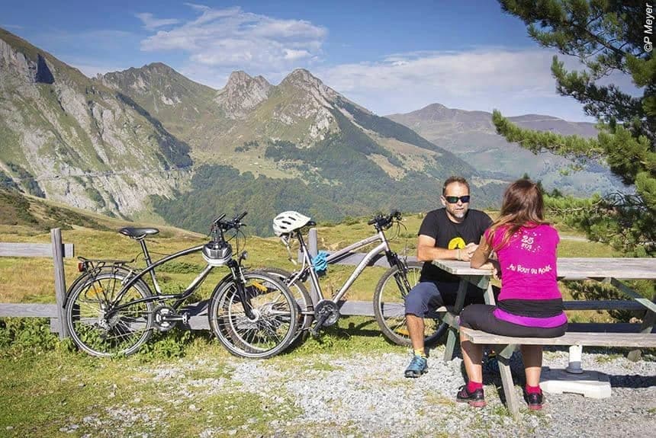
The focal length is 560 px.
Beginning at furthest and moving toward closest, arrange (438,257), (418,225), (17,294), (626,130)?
(418,225)
(17,294)
(626,130)
(438,257)

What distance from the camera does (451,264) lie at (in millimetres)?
5938

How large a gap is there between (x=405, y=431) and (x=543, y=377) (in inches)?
76.5

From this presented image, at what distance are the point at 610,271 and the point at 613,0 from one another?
7708 millimetres

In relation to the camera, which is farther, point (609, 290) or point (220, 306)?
point (609, 290)

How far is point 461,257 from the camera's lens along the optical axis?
619cm

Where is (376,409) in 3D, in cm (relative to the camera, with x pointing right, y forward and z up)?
(49, 559, -191)

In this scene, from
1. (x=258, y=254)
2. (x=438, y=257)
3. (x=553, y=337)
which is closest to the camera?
(x=553, y=337)

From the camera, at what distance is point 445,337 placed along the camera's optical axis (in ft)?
25.6

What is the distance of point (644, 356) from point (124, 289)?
6.69 metres

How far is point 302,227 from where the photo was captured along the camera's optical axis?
7.32m

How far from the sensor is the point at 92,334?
741 cm

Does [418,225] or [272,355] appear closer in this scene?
[272,355]

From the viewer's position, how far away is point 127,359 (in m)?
7.12

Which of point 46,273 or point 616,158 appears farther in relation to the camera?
point 46,273

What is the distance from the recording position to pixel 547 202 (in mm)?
10883

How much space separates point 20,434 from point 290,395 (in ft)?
8.44

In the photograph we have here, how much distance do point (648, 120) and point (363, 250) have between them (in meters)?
6.54

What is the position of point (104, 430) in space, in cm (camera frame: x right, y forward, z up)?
(-211, 525, -199)

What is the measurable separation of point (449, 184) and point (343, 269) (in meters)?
6.00

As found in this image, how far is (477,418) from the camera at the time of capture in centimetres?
532

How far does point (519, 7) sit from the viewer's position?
1146 centimetres

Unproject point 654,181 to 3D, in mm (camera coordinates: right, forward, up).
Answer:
(5370, 9172, 616)
